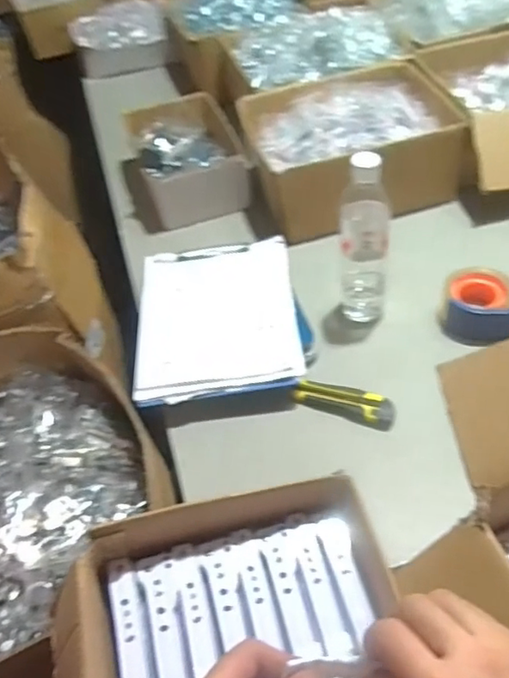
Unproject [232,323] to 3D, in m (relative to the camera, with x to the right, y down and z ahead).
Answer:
(-0.028, -0.012, 0.842)

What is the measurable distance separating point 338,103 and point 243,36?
0.297 m

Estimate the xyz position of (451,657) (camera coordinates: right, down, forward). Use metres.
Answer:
(0.101, 0.164, 0.253)

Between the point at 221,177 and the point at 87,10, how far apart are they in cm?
76.4

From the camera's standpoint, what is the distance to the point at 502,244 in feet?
3.109

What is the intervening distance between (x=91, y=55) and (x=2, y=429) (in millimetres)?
1016

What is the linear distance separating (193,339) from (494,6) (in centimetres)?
90.7

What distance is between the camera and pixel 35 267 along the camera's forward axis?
2.913ft

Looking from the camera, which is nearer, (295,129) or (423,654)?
(423,654)

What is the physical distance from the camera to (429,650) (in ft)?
0.868

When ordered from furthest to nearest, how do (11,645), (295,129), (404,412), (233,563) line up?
1. (295,129)
2. (404,412)
3. (11,645)
4. (233,563)

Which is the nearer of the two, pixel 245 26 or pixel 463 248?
pixel 463 248

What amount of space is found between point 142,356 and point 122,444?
12.5cm

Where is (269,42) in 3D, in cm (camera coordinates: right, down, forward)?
(3.9, -52.3, 120.2)

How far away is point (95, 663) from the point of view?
15.98 inches

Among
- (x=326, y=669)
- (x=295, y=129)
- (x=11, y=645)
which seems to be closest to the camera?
(x=326, y=669)

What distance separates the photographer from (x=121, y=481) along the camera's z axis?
2.407 feet

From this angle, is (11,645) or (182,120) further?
(182,120)

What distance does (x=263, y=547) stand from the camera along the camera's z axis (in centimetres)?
51.0

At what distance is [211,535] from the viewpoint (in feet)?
1.697

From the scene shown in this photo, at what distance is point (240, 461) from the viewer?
2.406 ft

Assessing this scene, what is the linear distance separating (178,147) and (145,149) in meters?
0.077

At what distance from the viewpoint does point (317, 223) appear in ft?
3.263
